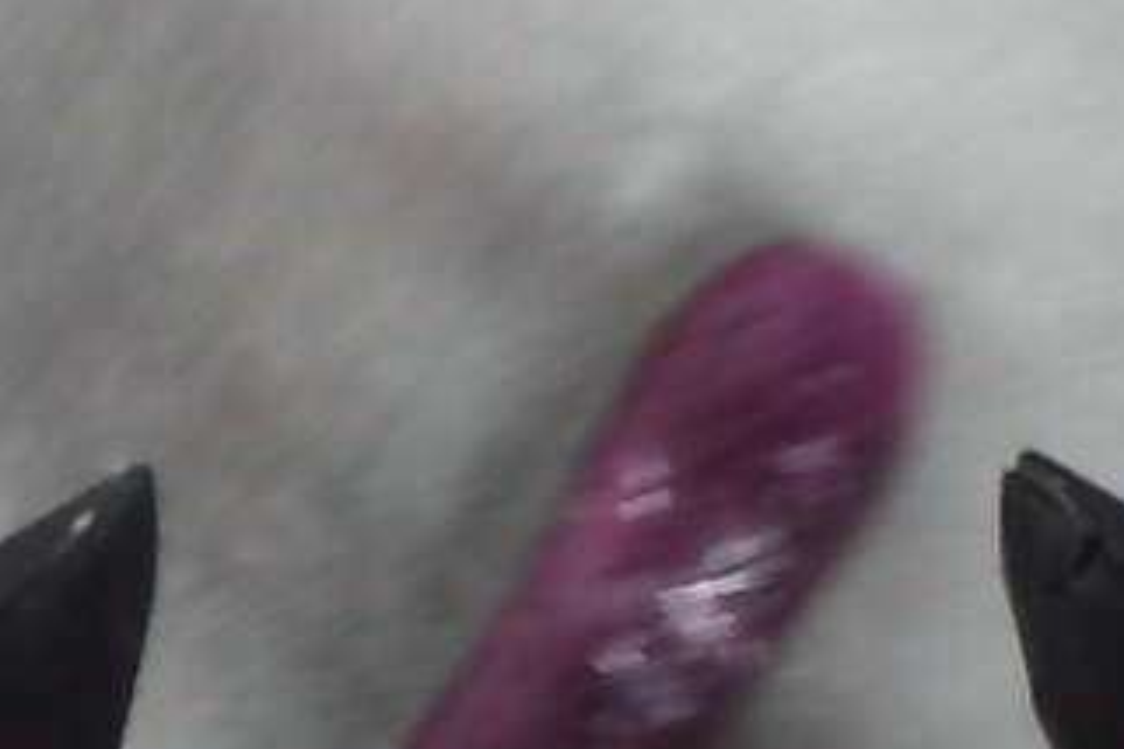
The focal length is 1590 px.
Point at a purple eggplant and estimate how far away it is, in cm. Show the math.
Pixel: (733, 470)
Endpoints: (498, 617), (693, 741)
Apparent span = sqrt((693 - 498)**2 + (741 - 617)**2) = 231 px
True span ~ 3.1 cm
Depth = focal length * true span / apparent span = 1590 * 3.1 / 231 = 21.3 cm
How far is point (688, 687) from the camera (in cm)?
21.5
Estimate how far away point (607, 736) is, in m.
0.214
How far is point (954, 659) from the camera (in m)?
0.237
